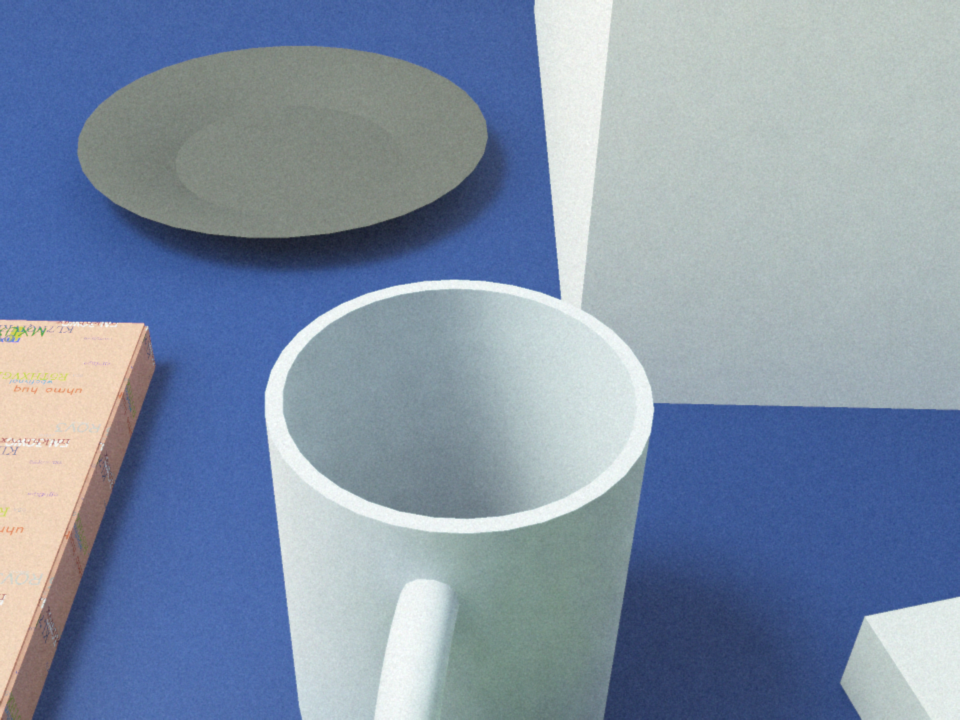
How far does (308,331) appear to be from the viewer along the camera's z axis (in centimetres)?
22.2

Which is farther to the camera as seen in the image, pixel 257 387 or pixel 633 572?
pixel 257 387

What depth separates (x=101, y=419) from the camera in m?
0.306

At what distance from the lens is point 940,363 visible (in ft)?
1.093

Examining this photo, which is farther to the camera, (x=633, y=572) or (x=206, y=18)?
(x=206, y=18)

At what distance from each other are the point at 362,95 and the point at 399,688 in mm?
345

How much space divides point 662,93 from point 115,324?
0.171 metres

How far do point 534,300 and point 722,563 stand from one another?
0.336 ft

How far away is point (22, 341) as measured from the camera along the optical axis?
0.331 metres

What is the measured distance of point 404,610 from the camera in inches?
7.25

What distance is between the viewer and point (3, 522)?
0.276 meters

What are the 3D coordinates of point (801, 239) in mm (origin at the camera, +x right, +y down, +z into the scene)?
(86, -32, 307)

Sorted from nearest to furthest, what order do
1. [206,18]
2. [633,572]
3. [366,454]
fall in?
[366,454]
[633,572]
[206,18]

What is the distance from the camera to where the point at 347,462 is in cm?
25.0

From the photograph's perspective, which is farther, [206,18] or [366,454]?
[206,18]

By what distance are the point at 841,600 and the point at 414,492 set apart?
110 millimetres

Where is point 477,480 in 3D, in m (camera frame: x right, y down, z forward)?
(-0.001, 0.028, 0.269)

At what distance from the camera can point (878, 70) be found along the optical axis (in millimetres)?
277

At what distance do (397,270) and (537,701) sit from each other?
0.204 m

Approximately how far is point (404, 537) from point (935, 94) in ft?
0.597

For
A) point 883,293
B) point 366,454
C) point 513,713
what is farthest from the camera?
point 883,293

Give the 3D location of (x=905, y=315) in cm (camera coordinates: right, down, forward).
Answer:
(11.9, -1.2, 32.2)

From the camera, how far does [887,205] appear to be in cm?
30.0
